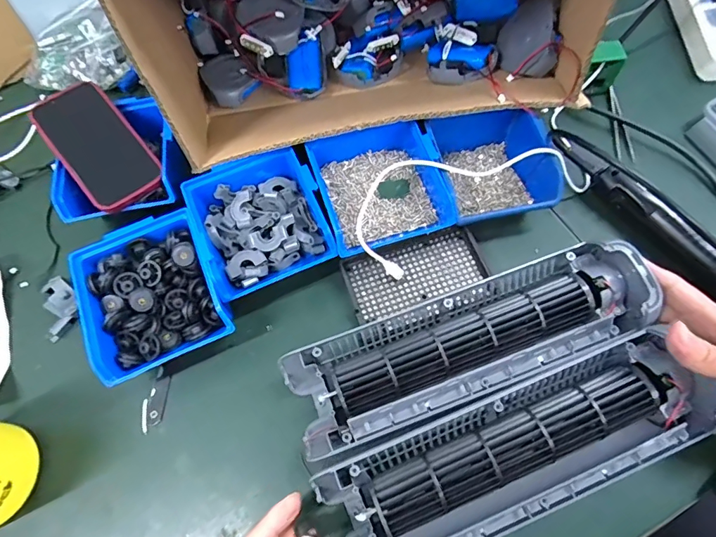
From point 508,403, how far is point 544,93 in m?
0.322

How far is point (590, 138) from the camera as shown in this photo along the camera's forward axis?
0.519m

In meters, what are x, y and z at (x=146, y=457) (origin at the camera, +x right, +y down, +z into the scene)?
(-0.186, 0.167, 0.381)

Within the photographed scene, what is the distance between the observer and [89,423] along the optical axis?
1.328ft

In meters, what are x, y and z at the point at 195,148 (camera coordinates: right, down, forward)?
(-0.161, -0.119, 0.428)

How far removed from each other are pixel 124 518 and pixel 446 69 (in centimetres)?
53.0

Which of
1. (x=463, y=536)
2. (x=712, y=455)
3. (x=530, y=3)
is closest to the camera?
(x=463, y=536)

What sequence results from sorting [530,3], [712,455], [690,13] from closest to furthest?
[712,455], [530,3], [690,13]

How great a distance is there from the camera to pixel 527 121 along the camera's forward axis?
45.2 centimetres

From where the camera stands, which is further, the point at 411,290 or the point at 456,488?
the point at 411,290

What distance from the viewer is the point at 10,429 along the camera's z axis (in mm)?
379

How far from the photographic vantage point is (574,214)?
1.545 ft

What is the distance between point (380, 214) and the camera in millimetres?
453

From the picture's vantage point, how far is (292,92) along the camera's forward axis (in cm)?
50.1

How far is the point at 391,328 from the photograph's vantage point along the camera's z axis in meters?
0.387

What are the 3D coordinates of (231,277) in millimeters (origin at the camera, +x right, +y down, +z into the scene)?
(-123, 9, 421)

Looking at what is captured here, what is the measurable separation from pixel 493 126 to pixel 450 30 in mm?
126

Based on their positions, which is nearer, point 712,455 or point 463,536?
point 463,536

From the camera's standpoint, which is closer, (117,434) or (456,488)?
(456,488)

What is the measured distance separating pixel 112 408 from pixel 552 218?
0.483 meters

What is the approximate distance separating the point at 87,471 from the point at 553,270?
1.497ft

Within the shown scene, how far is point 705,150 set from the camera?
486 millimetres

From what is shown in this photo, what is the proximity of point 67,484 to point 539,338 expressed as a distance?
428 mm
